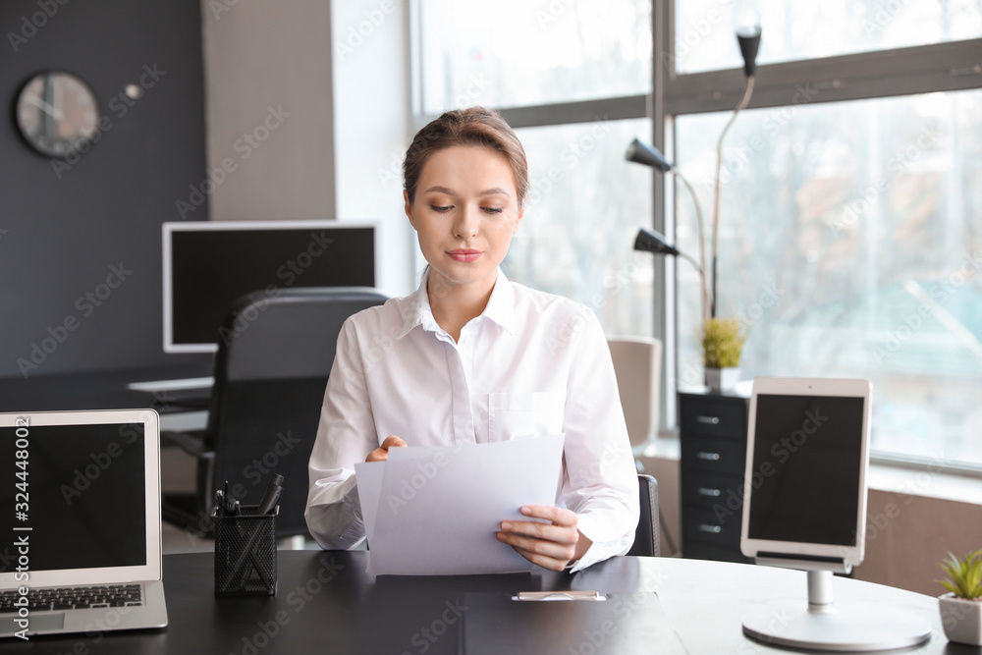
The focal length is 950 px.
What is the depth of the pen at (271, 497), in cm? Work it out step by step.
Edge pixels: (281, 475), (262, 516)
True span across the view ≈ 6.1 cm
Apparent span = sqrt((281 - 262)^2 + (516 - 475)^2) = 45 px
Distance = focal length * true span / apparent span = 950 * 6.1 / 45 = 128.8 cm
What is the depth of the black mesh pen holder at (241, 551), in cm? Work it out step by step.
Edge pixels: (245, 506), (245, 596)
True span across the view ≈ 11.9 cm
Apparent span = 596 - 506 = 90 px
Distance = focal length * true span / apparent span = 950 * 11.9 / 90 = 125.6 cm
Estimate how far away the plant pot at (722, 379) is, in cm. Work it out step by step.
Edge pixels: (704, 377), (740, 377)
True span across the view ≈ 11.2 cm
Apparent span = 740 - 704 = 36 px
Distance = focal length * true span / apparent span = 950 * 11.2 / 36 = 295.6 cm
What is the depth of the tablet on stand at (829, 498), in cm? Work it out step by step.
Edge pixels: (836, 379), (836, 651)
True span across the view ≈ 31.2 cm
Apparent span = 651 - 379 = 272 px
Distance = focal length * true span / apparent span = 950 * 31.2 / 272 = 109.0 cm
